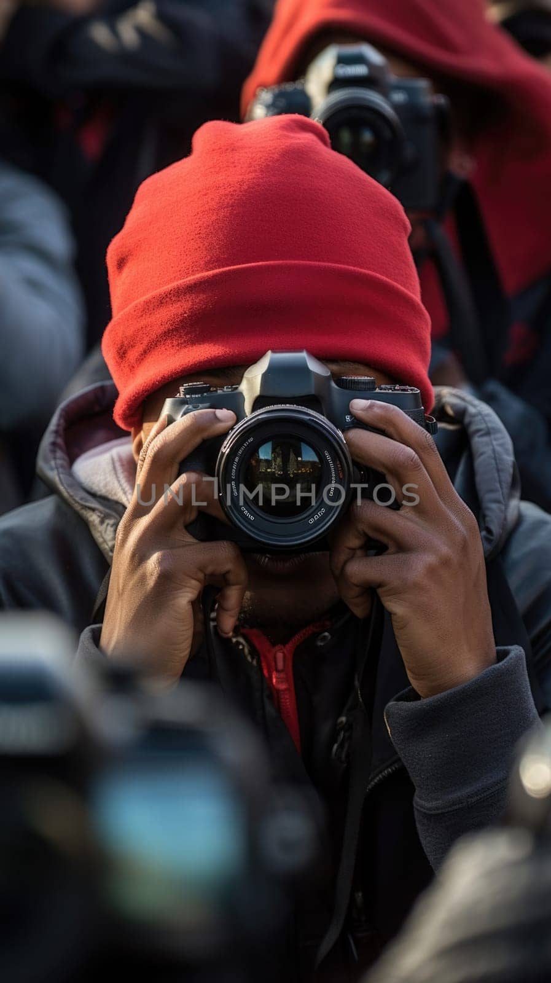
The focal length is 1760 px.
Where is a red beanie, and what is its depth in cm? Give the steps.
Pixel: (261, 263)
Edge pixels: (111, 281), (408, 249)
Size in pixels = sqrt((408 - 111)**2 + (281 - 249)**2) = 299 px
Physical size ~ 18.5 cm
Distance = focal length * physical size / size in pixels = 1760 * 18.5 / 299 = 108.9 cm
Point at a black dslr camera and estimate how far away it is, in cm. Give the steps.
Pixel: (286, 451)
Edge pixels: (193, 534), (368, 376)
Size in pixels = sqrt((368 - 193)**2 + (534 - 376)**2) = 236 px
Physical size ~ 13.2 cm
Distance = focal length * physical size / size in pixels = 1760 * 13.2 / 236 = 98.4 cm
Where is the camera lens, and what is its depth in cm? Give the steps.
Pixel: (284, 476)
Edge pixels: (276, 550), (291, 406)
Size in pixels = sqrt((291 - 276)**2 + (550 - 406)**2) = 145 px
Physical size ~ 8.1 cm
Distance = focal length * physical size / size in pixels = 1760 * 8.1 / 145 = 98.3 cm
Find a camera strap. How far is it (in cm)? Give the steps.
Pixel: (357, 770)
Edge pixels: (318, 967), (377, 596)
Size in pixels = sqrt((377 - 318)**2 + (967 - 596)**2) = 376 px
Physical size ~ 21.9 cm
Distance = focal length * physical size / size in pixels = 1760 * 21.9 / 376 = 102.5 cm
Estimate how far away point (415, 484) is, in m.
0.991
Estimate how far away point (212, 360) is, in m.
1.054
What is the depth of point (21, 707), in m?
0.611
